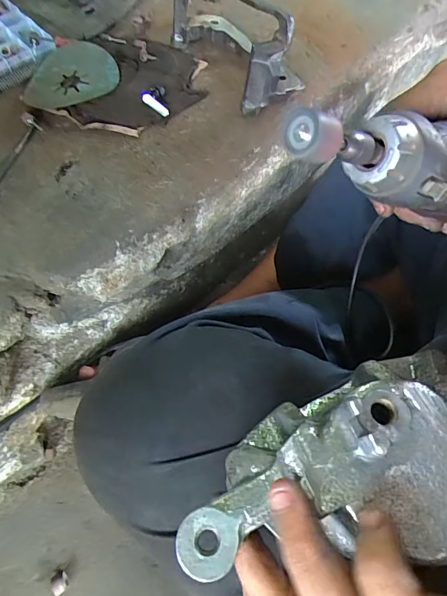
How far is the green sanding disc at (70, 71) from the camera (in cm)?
47.4
